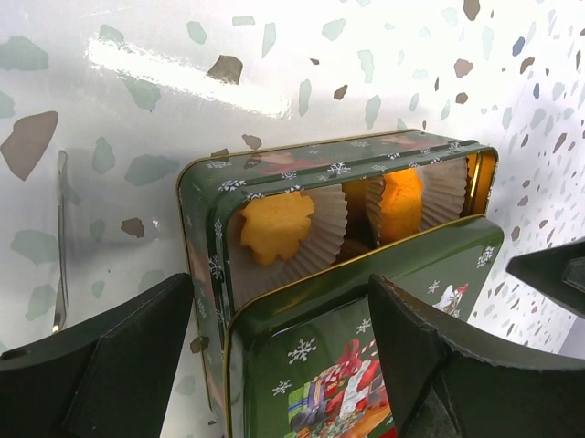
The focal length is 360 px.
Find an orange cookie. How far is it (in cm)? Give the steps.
Pixel: (277, 225)
Edge pixels: (241, 235), (310, 224)
Size in pixels = √((310 - 241)² + (235 - 224)²) = 70 px
Real size ≈ 3.6 cm
Distance = focal length × real size / size in pixels = 360 × 3.6 / 70 = 18.5 cm
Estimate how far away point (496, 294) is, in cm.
41.1
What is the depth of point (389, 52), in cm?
20.3
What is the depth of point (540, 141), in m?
0.338
